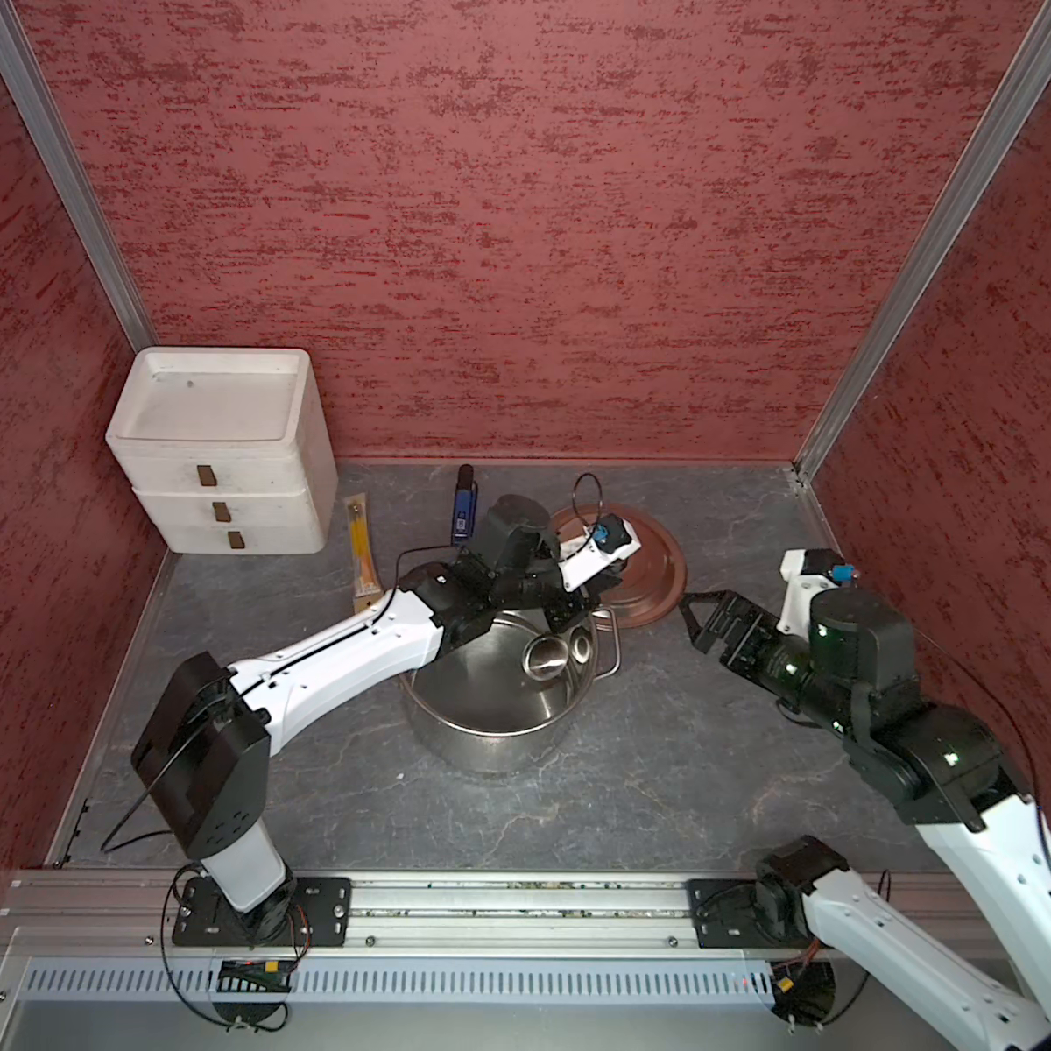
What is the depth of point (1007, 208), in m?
0.813
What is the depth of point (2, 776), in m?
0.751
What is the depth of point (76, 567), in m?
0.894
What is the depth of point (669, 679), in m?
0.955
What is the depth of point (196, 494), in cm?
97.5
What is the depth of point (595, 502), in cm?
118.1
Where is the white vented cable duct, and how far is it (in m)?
(164, 978), 0.710 m
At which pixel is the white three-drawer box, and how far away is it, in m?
(222, 449), 0.914 m
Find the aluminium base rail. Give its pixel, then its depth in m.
(394, 916), 0.766 m
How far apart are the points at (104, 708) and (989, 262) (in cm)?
139.8
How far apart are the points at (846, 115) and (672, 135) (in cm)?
21.6
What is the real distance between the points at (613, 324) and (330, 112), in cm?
50.7
